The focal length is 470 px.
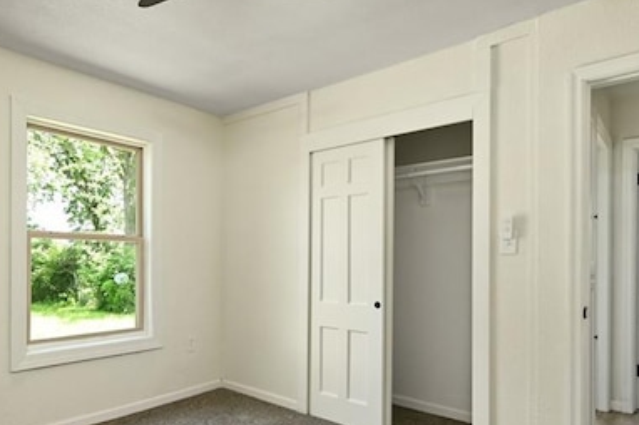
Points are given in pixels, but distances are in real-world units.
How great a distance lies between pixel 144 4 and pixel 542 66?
6.89 ft

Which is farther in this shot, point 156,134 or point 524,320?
point 156,134

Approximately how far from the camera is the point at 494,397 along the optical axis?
108 inches

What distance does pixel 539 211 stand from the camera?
8.87ft

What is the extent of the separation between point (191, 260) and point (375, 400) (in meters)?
1.97

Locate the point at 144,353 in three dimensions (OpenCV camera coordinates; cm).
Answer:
(-143, 116, 358)

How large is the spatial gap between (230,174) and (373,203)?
62.8 inches

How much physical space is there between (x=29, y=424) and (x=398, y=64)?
3.48 m

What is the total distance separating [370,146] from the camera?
348cm

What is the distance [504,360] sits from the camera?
108 inches

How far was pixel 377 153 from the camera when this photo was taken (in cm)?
344

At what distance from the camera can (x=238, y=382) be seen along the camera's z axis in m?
4.10

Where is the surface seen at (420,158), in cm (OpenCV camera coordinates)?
(83, -44, 413)

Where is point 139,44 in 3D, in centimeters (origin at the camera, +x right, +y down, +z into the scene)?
(-114, -104, 292)

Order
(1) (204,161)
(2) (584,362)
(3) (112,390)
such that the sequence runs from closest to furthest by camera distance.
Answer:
1. (2) (584,362)
2. (3) (112,390)
3. (1) (204,161)

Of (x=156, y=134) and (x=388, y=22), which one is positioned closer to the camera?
(x=388, y=22)

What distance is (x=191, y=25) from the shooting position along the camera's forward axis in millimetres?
2725

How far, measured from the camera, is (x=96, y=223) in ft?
11.5

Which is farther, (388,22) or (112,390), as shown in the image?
(112,390)

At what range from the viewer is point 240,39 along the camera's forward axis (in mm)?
2915

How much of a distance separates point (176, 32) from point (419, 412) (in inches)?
131

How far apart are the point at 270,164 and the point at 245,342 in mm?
1605

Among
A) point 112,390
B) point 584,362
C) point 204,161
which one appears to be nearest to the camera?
point 584,362
